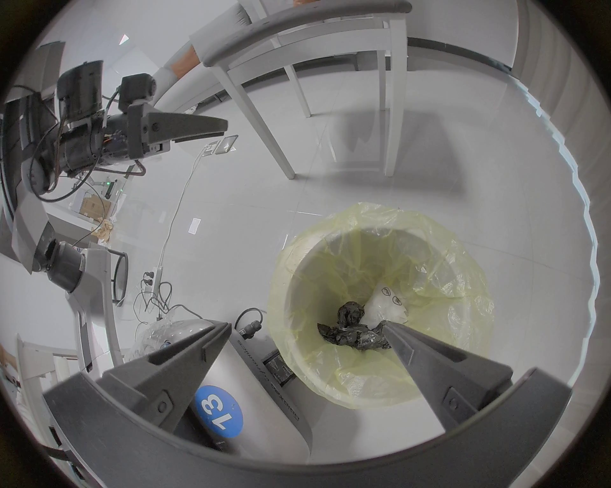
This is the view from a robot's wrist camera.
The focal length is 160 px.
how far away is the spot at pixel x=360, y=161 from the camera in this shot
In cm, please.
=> 50.3 centimetres
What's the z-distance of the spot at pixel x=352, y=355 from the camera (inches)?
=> 8.3 inches
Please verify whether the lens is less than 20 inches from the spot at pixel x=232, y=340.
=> yes
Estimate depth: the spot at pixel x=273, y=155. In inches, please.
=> 18.4 inches
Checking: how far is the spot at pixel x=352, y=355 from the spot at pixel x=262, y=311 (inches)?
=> 13.0 inches
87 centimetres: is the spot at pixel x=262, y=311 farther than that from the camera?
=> no
